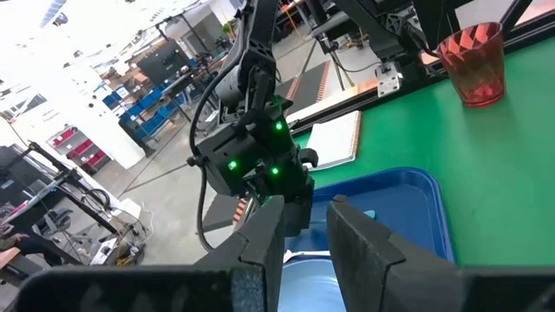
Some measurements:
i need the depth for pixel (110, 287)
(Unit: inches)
1.4

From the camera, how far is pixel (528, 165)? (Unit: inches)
14.4

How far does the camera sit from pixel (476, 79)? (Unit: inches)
18.6

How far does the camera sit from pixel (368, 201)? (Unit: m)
0.474

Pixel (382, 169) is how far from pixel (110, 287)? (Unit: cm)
52.6

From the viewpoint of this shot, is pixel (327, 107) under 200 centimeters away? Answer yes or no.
yes

